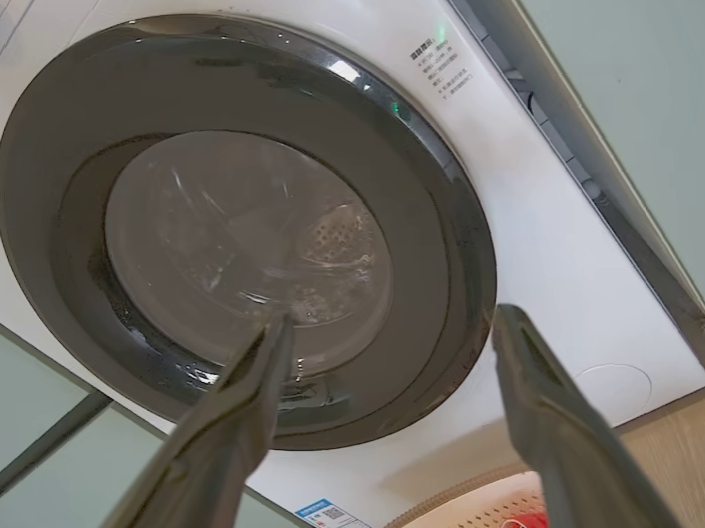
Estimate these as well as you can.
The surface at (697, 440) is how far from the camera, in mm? 558
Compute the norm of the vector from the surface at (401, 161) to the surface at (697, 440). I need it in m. 0.498
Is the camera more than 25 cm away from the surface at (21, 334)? Yes.
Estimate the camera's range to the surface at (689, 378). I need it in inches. 22.1
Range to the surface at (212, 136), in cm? 45.8
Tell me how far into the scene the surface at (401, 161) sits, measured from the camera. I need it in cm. 40.1
